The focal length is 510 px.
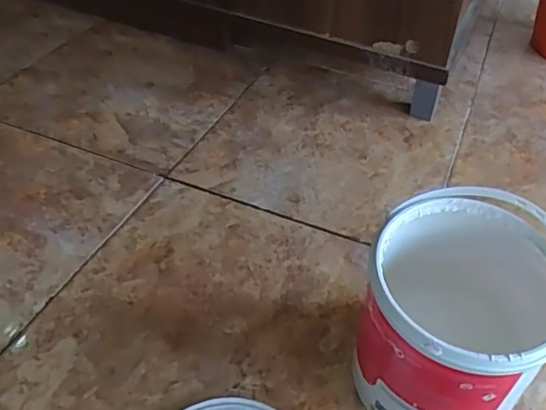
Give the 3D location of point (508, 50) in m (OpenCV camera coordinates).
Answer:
(0.529, -0.347, 1.097)

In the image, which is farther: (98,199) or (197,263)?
(98,199)

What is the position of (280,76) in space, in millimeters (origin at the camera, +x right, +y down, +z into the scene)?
(15, -250, 992)

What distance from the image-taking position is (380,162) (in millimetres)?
825

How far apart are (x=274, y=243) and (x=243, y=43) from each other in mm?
509

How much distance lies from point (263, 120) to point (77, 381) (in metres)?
0.501

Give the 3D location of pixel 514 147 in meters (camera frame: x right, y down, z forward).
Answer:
(0.420, -0.100, 0.854)

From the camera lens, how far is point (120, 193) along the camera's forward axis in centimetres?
77.4

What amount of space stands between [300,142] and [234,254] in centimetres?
25.9

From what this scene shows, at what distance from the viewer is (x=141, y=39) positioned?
3.578ft

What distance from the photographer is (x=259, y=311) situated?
635 mm

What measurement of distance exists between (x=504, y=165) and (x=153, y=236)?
56.9cm

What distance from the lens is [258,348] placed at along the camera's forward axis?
1.972ft

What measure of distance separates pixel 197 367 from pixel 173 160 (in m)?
0.353

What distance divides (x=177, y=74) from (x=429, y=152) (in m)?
0.494

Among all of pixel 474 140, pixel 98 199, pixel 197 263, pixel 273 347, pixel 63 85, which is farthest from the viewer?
pixel 63 85

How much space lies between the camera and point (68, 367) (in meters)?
0.590

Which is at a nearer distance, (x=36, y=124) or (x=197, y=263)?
(x=197, y=263)

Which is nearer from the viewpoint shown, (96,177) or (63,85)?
(96,177)

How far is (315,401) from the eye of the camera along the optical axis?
556 millimetres

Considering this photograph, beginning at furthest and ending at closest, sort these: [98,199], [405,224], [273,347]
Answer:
[98,199]
[273,347]
[405,224]

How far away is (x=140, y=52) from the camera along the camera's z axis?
3.452 feet

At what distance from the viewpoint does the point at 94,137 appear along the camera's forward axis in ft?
2.821
